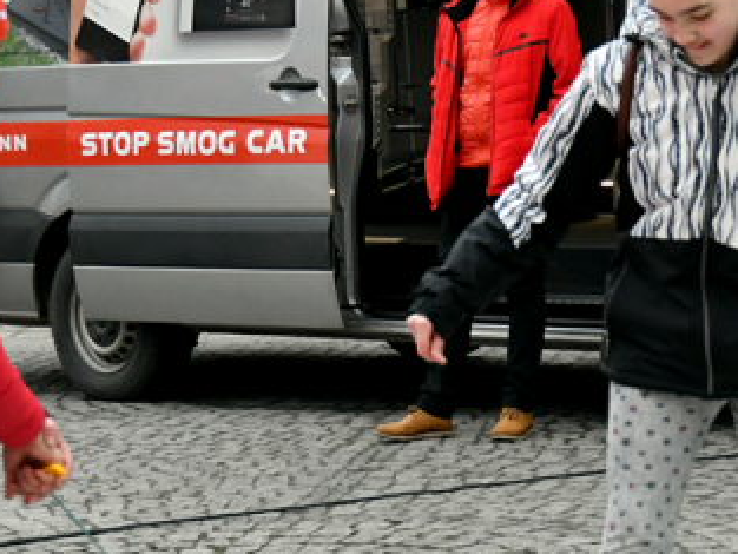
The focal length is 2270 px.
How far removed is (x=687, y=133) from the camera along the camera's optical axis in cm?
387

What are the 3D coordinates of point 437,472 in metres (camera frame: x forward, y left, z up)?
(8.15, -0.25, -0.70)

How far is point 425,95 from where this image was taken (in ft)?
37.1

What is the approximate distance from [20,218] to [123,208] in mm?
801

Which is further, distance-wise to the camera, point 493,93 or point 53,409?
point 53,409

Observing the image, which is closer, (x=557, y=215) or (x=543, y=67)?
(x=557, y=215)

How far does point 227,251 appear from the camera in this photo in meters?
9.69

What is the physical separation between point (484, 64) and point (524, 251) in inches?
197

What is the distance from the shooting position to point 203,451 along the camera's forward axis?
8.99 metres

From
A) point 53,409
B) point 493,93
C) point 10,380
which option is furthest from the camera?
point 53,409

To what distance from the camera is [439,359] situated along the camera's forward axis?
3.81m

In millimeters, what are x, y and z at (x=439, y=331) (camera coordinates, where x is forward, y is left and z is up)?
(3817, -119, -91)

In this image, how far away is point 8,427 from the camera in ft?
11.8

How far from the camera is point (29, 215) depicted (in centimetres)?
1059

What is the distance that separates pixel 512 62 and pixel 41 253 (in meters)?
2.93

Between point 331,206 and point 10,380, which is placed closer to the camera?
point 10,380

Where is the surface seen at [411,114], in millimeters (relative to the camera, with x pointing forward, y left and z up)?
(11321, -212, 805)

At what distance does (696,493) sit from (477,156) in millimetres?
1975

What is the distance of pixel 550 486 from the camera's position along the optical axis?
7.72 m

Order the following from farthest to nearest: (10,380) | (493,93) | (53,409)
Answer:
1. (53,409)
2. (493,93)
3. (10,380)

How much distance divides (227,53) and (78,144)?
92 cm

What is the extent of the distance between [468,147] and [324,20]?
0.88 meters

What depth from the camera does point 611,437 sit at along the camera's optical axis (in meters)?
4.01
